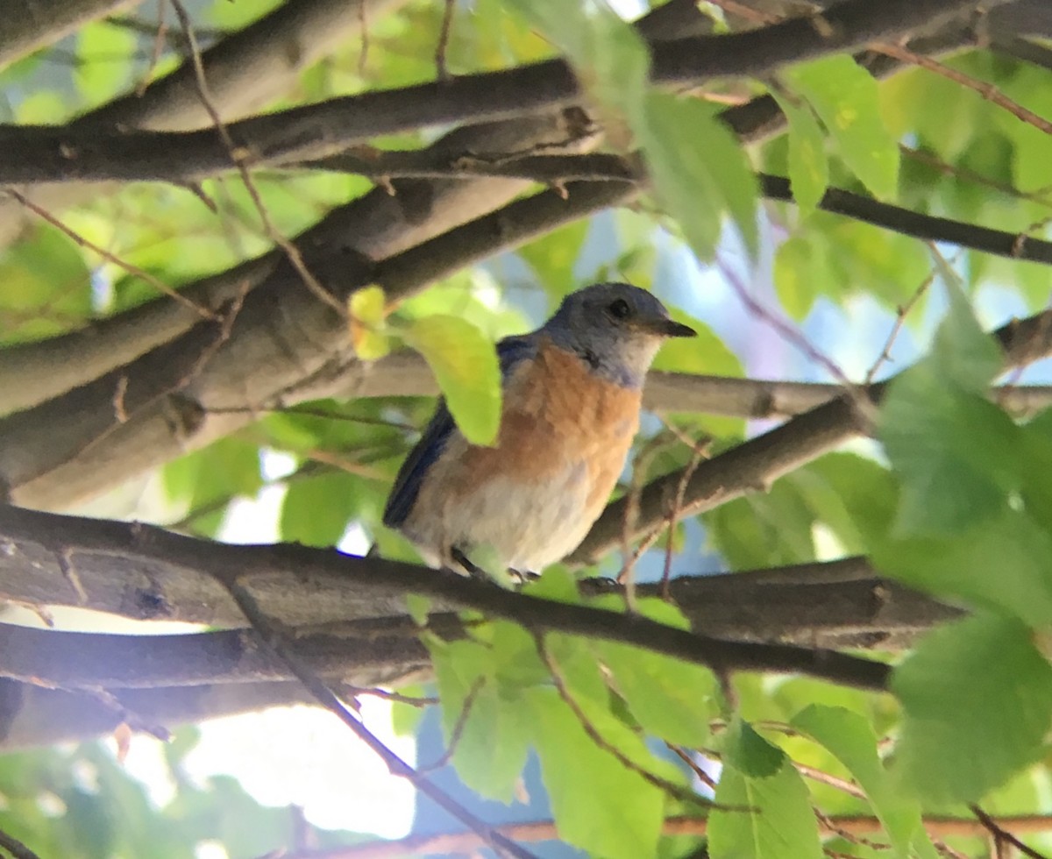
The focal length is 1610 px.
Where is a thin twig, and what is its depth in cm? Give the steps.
Position in the image: (605, 742)
Opposite edges: (533, 639), (710, 807)
Size in the image = sqrt((710 - 533)**2 + (807 - 639)**2) = 244 px
Actual size ~ 7.7 cm
Distance = focal length * actual size / size in the image = 1610 * 7.7 / 244 = 50.8 cm
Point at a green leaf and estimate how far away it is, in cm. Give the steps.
Position in the image: (951, 431)
Opposite edges: (945, 532), (956, 286)
Size in the image = sqrt((956 - 945)**2 + (532 - 286)**2) = 246 px
Actual size ~ 6.6 cm
Distance = focal length * actual size / size in the image = 1610 * 6.6 / 246 = 43.2 cm
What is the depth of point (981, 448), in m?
0.43
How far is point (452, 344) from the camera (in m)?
0.52
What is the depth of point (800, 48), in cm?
51.6
